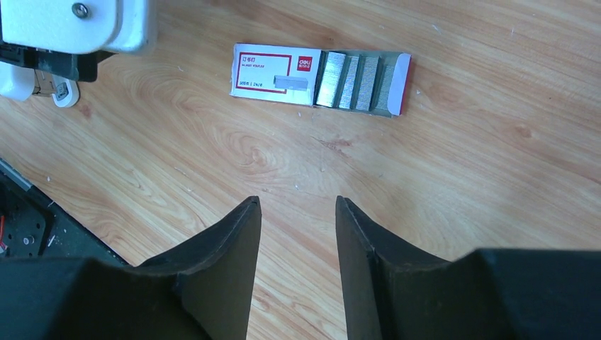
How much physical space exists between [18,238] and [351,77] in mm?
417

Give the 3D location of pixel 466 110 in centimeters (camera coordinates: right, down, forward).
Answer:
(10.4, -3.6, 18.6)

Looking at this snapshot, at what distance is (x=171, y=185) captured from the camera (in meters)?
0.275

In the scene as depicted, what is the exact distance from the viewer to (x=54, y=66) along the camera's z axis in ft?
0.546

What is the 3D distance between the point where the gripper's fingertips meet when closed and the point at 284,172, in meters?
0.086

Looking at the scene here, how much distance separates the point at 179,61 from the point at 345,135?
0.158 m

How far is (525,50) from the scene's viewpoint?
0.173 metres

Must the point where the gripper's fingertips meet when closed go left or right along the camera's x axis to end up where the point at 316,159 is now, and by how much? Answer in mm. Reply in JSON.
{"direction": "right", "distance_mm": 20}

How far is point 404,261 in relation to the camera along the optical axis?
2.80 inches

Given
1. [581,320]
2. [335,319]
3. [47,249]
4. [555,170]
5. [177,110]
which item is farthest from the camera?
[47,249]

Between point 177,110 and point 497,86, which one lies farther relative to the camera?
point 177,110

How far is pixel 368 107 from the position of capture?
0.643ft

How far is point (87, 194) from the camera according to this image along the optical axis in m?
0.317

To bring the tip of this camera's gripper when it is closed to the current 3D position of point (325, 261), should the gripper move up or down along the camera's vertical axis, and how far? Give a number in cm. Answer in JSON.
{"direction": "down", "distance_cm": 5.1}

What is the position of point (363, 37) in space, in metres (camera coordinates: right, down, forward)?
(0.044, -0.088, 0.204)

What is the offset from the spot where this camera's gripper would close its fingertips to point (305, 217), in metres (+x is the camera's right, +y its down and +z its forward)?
(0.012, 0.019, 0.081)

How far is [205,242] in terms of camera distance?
8.9 centimetres

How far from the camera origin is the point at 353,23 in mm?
206

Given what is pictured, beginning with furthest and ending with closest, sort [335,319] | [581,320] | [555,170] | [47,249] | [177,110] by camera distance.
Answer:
[47,249] → [177,110] → [335,319] → [555,170] → [581,320]

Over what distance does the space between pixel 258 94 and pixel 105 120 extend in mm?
179

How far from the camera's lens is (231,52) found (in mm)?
241

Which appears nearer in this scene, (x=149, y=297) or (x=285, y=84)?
(x=149, y=297)

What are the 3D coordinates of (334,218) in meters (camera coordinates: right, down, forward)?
(0.027, 0.037, 0.223)

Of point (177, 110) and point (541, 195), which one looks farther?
point (177, 110)

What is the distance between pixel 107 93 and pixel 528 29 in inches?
13.38

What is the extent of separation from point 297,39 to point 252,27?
39mm

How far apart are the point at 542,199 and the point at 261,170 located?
0.185 m
